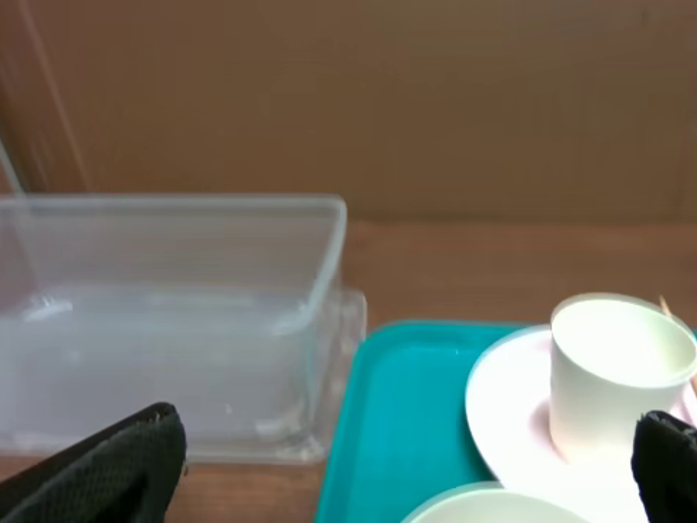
Prompt: Which side edge of the image, left or right, would the cup reach if pushed sideways along the longest route out?
Response: left

Prompt: Suppose the left side of the image were blacked out. Would the cup be hidden?
Response: no

